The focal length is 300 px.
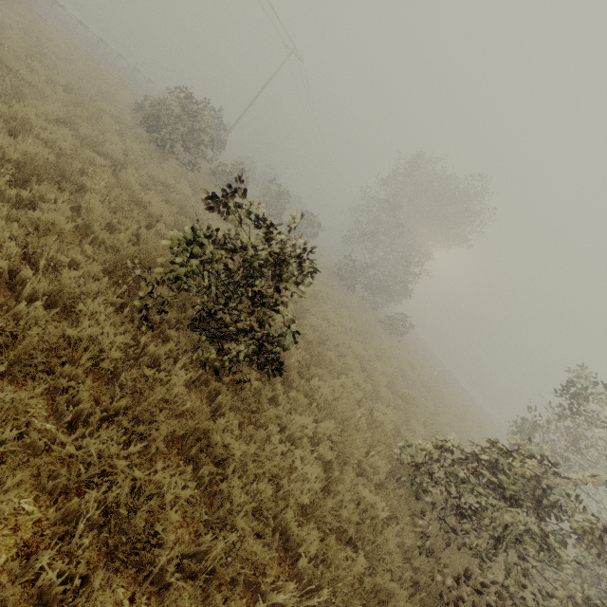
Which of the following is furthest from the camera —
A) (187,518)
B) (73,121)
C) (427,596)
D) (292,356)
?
(73,121)

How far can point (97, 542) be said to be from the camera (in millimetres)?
2672

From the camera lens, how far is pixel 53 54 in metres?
13.1

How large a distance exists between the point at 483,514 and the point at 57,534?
616cm

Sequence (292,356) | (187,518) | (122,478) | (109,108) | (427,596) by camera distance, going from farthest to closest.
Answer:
(109,108) → (292,356) → (427,596) → (187,518) → (122,478)

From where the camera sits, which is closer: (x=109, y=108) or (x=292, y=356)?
(x=292, y=356)

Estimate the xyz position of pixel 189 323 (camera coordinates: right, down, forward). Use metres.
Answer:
(-2.06, 0.37, 5.47)

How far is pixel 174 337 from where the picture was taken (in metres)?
4.92

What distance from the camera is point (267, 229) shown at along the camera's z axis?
4344 mm

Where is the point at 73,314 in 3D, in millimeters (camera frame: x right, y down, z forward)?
(-3138, 149, 4141)

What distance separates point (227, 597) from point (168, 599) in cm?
87

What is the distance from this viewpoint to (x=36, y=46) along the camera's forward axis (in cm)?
1180

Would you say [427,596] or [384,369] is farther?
[384,369]

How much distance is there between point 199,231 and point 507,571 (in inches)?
269

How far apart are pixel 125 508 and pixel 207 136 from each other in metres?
15.8

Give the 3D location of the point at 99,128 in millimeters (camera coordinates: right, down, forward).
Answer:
(-6661, -5703, 9891)

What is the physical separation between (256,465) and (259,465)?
44mm

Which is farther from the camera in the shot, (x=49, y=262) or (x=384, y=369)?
(x=384, y=369)

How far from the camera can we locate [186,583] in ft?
9.50

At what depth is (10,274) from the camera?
154 inches

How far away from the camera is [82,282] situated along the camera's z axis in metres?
4.31

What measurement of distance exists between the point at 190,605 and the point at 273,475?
1774mm
